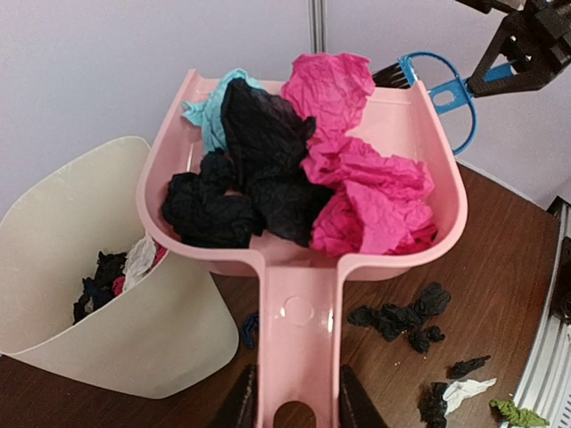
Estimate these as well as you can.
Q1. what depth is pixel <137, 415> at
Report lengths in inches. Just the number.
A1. 13

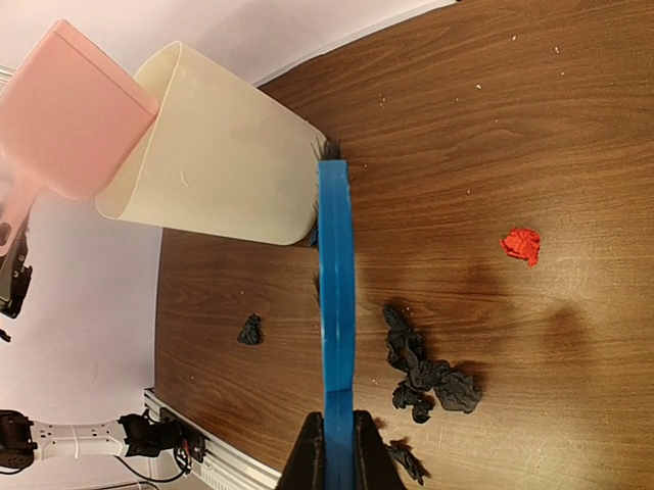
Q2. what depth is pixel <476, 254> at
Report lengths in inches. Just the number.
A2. 14

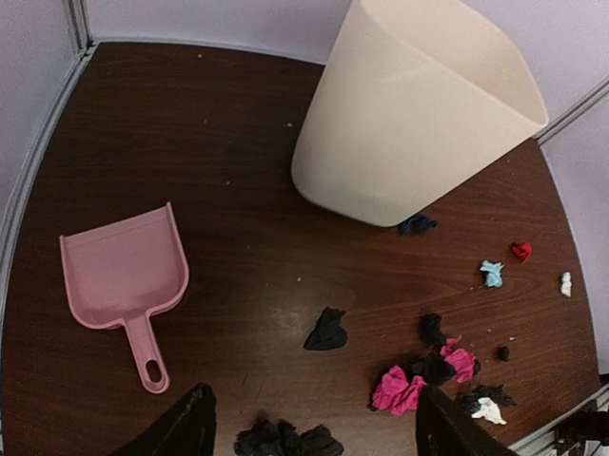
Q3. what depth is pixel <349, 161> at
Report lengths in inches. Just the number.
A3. 12

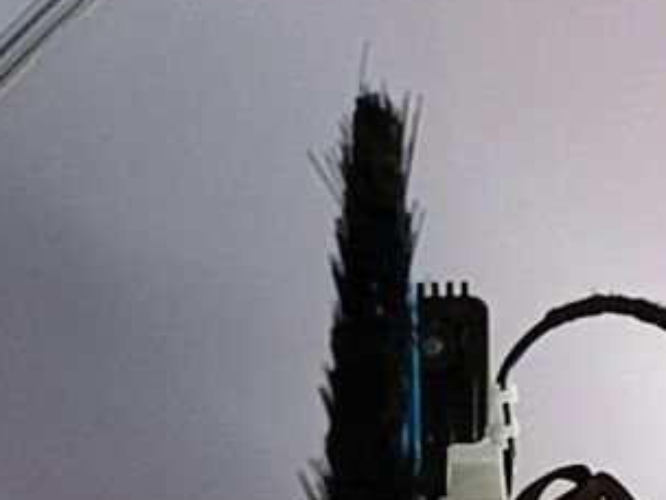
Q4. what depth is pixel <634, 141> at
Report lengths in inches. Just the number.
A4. 26

